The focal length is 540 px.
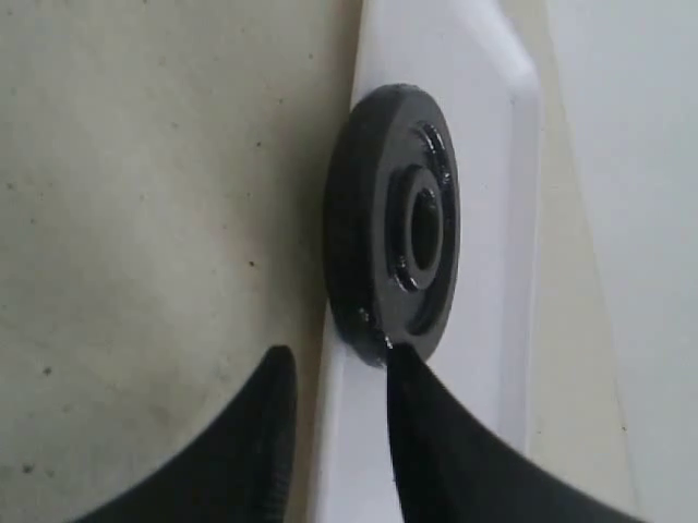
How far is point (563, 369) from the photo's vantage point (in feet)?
1.388

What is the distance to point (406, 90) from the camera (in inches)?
6.40

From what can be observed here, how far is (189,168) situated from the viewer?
12.5 cm

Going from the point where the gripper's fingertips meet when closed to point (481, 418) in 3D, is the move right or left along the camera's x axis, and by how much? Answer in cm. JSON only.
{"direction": "right", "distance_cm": 6.8}

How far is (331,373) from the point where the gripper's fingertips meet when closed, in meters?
0.045

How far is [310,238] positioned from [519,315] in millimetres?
193

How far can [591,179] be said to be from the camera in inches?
18.80

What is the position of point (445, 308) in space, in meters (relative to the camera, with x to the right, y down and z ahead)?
(0.035, 0.025, 0.193)

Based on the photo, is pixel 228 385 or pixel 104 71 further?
pixel 228 385

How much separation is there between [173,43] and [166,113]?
0.017 meters

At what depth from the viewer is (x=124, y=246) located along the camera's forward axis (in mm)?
111

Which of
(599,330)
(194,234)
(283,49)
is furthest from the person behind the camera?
(599,330)

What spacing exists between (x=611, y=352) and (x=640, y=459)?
0.224 m

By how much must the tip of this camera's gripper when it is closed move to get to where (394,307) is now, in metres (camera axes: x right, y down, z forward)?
(0.014, -0.012, 0.036)

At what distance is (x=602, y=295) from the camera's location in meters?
0.564

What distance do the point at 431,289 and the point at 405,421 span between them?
92mm

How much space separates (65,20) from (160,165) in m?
0.032

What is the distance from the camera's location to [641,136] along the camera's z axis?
428 millimetres

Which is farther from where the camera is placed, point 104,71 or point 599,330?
point 599,330

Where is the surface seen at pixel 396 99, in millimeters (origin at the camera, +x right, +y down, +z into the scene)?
(14, -40, 156)

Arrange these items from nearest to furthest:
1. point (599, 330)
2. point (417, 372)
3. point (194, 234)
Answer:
point (417, 372)
point (194, 234)
point (599, 330)

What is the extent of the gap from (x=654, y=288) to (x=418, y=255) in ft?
1.471

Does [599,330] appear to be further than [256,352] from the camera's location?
Yes

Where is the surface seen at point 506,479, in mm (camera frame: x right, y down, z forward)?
(20, 31, 68)

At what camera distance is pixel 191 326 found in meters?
0.125

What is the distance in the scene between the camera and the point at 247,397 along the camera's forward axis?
0.300 feet

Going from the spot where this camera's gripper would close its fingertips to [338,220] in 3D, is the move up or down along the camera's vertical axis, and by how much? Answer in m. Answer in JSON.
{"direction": "up", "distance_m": 0.036}
